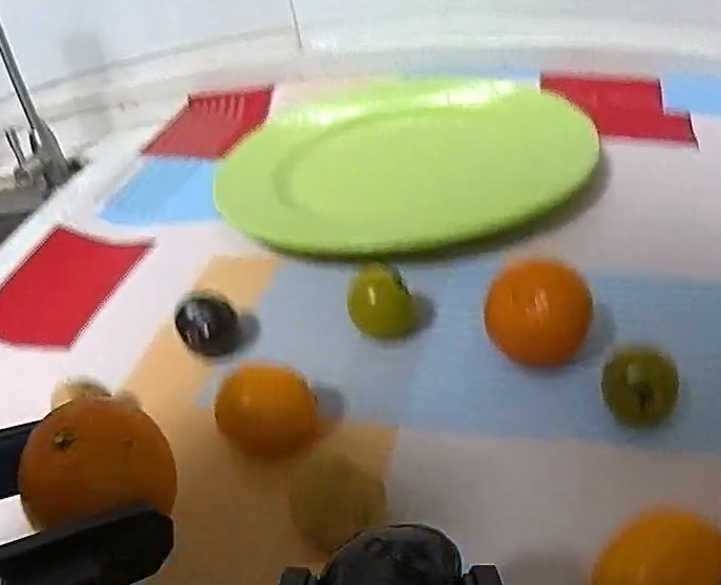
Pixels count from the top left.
which is nearer, the surface at column 234, row 353 or the surface at column 692, row 461
surface at column 692, row 461
I'd like the distance from the camera to the surface at column 478, row 514. Give it in metres. Leave out the unit.
0.186
So how far away from us is the surface at column 580, row 65 in this picture in metres? Leave out the unit.
0.423
how about the surface at column 264, row 52, is it farther than 1 m from the camera
No
How far away does the surface at column 295, row 383 sit from the point where this was shot in metres? Leave out the unit.
0.213
